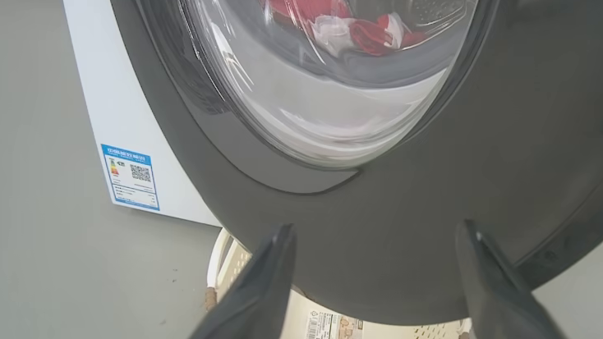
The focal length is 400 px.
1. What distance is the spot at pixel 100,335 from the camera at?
The spot at pixel 100,335 sits 52.0cm from the camera.
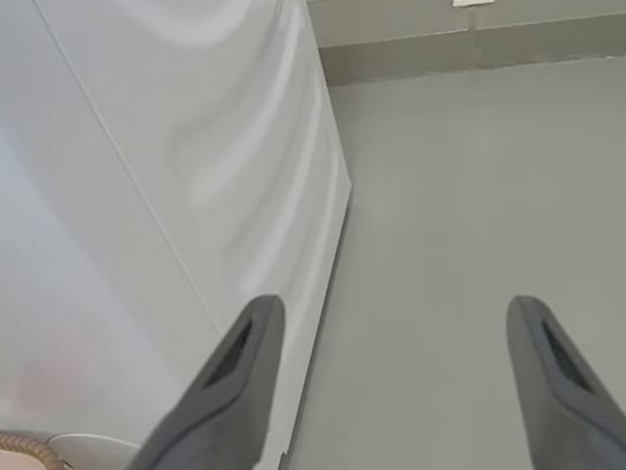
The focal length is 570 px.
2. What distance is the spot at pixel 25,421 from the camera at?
The spot at pixel 25,421 sits 42.6cm from the camera.
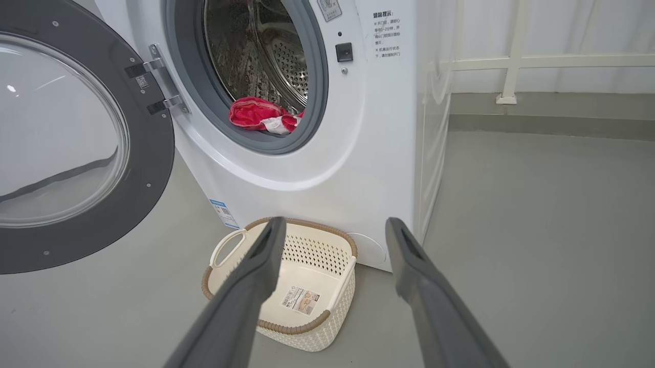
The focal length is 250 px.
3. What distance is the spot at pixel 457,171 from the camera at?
The spot at pixel 457,171 sits 79.8cm from the camera.
